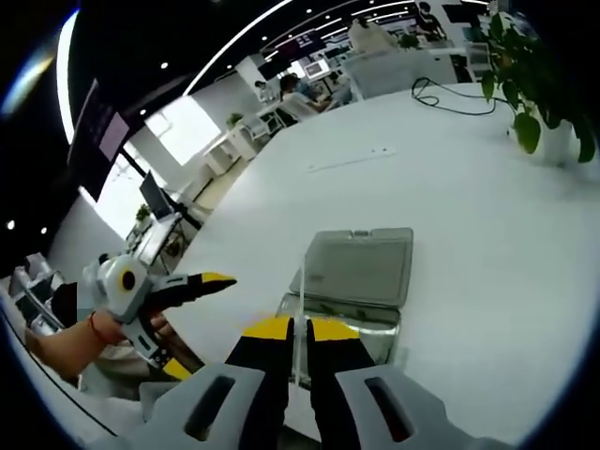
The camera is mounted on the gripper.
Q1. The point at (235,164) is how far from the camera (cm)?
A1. Roughly 461.5 cm.

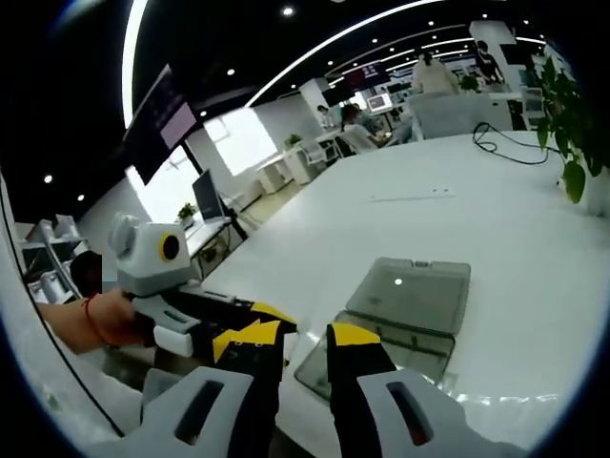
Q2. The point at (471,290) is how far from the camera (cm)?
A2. Roughly 20.7 cm.

